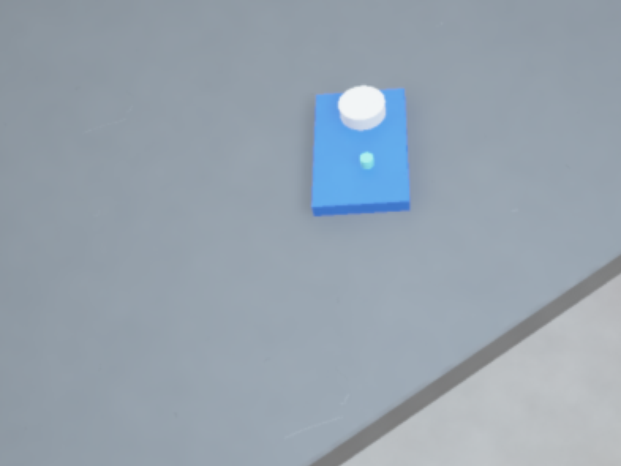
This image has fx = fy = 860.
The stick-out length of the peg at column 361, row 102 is 0.4 inches.
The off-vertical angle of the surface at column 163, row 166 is 90 deg.
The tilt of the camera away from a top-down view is 37 deg.
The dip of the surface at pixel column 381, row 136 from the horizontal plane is 0 deg.
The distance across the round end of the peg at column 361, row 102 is 1.3 inches.
